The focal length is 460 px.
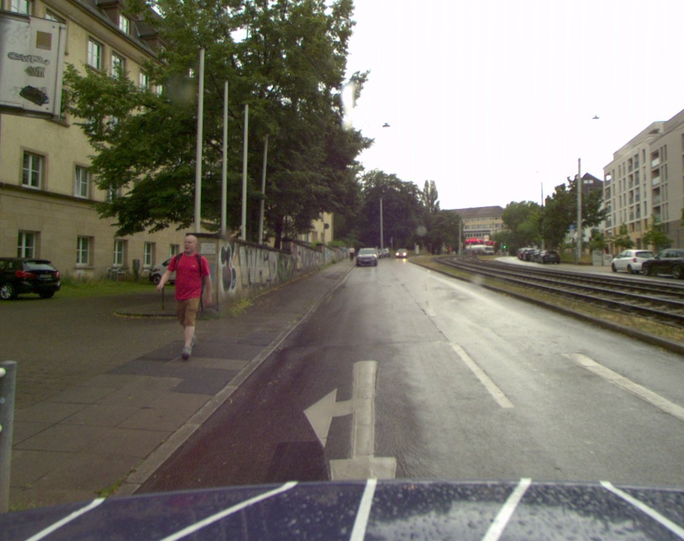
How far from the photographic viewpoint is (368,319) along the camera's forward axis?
11.1 meters

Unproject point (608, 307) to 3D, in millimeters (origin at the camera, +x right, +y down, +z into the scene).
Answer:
(6877, 926, 11258)

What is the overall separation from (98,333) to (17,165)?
58.3 feet

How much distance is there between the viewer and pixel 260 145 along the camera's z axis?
1974 centimetres

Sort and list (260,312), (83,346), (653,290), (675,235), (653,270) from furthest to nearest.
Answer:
(675,235) → (653,270) → (653,290) → (260,312) → (83,346)

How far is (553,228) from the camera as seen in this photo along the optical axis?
54205 millimetres

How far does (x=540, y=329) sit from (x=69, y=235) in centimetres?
2494

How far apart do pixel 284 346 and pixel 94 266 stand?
23.0m

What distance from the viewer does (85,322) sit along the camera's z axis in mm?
11551

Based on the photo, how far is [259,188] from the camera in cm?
1796

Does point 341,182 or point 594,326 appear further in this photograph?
point 341,182

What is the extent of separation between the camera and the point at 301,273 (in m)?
22.6

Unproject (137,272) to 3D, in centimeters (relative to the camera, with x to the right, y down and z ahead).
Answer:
(-1251, 2, 2913)

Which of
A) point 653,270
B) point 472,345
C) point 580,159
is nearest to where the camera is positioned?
point 472,345

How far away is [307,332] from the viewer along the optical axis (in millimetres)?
9685

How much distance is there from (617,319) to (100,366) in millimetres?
9376

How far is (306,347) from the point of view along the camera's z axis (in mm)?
8209

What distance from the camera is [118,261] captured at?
29.7 metres

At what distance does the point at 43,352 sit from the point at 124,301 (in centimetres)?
1025

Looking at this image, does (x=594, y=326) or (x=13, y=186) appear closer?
(x=594, y=326)

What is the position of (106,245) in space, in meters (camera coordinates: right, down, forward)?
(-13.84, -1.55, 28.02)

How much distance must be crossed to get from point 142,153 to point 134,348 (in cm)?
987

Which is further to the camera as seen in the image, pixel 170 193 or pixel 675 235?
pixel 675 235
